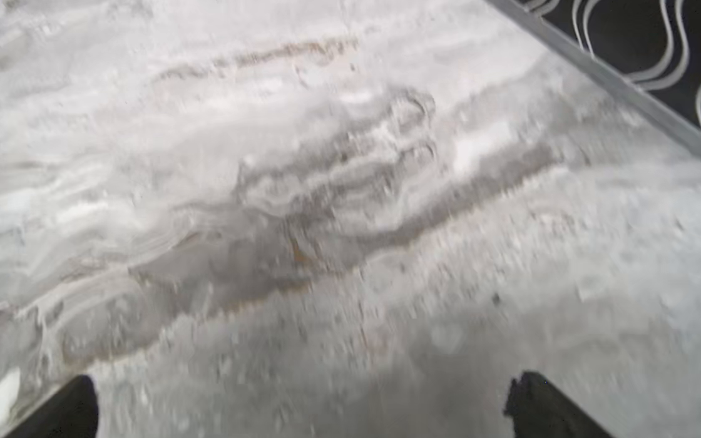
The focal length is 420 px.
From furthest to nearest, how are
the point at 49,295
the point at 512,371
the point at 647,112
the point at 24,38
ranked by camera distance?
the point at 24,38, the point at 647,112, the point at 49,295, the point at 512,371

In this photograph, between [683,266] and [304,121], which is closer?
[683,266]

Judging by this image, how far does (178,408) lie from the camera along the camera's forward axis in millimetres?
163

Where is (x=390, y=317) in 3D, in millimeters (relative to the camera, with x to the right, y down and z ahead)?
(14, 35, 172)

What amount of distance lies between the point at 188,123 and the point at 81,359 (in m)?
0.12

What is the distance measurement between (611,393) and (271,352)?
11.9 centimetres

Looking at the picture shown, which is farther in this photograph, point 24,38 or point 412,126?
point 24,38

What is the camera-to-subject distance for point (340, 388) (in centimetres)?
16.2

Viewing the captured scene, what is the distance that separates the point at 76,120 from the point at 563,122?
26.7cm

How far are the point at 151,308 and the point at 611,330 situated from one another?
0.588 feet

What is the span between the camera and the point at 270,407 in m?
0.16

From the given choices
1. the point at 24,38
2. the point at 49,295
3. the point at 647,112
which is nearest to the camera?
the point at 49,295

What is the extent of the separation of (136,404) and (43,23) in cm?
27.8

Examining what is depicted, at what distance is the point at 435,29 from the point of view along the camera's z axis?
24.8cm

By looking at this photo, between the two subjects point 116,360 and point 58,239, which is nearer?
point 116,360

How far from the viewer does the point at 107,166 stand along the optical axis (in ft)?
0.70

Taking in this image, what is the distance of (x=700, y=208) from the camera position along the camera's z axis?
0.617ft

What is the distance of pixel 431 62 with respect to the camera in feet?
0.77

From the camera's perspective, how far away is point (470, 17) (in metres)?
0.25

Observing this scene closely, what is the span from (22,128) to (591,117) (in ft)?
1.03

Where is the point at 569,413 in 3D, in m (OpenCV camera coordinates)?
(0.040, 0.033, 0.087)

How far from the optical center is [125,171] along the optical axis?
0.700ft

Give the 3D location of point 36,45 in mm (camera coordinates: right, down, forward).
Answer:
(-226, -116, 270)
